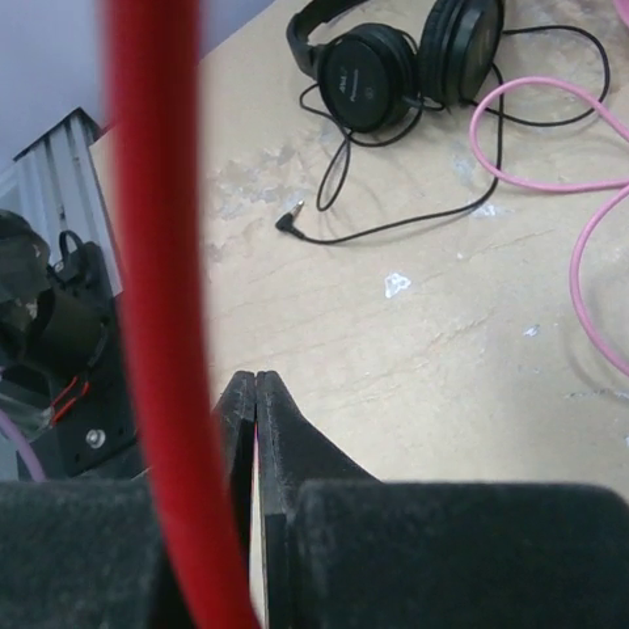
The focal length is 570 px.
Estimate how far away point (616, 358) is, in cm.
27.3
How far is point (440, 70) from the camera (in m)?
0.350
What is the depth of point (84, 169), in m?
0.571
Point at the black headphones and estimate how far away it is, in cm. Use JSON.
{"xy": [376, 75], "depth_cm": 36.8}
